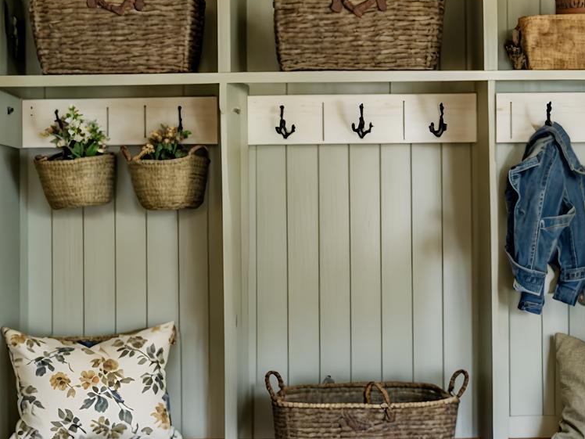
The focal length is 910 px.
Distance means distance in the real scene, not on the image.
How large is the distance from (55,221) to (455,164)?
1.31 m

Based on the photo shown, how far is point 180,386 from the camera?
9.77 feet

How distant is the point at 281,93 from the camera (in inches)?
116

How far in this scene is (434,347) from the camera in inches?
115

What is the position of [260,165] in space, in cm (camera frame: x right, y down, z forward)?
(-10, -17, 298)

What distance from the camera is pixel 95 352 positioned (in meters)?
2.79

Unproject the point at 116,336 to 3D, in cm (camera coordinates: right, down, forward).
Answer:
(-54, 37, 287)

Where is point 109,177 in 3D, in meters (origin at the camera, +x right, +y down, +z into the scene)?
(-0.56, -0.13, 2.89)

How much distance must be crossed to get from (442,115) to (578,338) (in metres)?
0.85

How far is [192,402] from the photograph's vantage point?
2975 millimetres

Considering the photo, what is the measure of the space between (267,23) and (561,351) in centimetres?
141

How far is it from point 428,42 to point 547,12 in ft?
1.72

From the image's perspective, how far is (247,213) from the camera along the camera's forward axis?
9.66 feet

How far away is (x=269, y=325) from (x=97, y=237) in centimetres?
63

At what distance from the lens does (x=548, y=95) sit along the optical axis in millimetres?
2858

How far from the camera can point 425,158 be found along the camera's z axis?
9.64 feet

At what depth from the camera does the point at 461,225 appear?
293cm

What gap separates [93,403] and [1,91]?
0.98 metres
